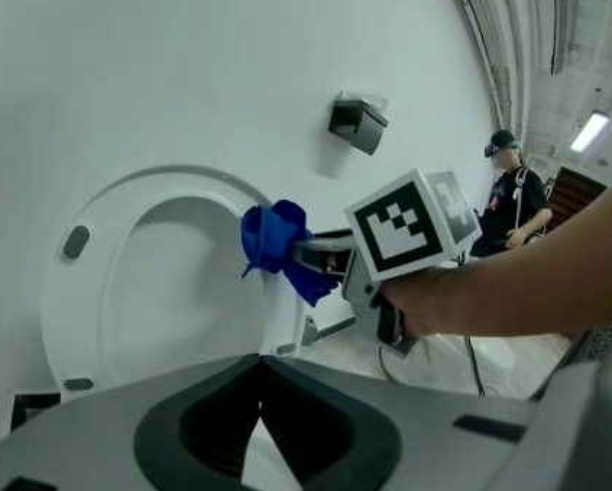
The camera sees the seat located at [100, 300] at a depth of 17.2 cm.
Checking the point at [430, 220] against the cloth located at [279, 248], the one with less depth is the point at [430, 220].
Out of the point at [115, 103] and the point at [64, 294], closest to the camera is the point at [64, 294].
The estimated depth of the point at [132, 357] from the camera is 21.5 cm.
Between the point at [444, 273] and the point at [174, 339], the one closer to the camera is the point at [444, 273].
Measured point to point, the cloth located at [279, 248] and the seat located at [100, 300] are 22.2 cm apart.
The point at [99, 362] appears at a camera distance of 17.9 cm.
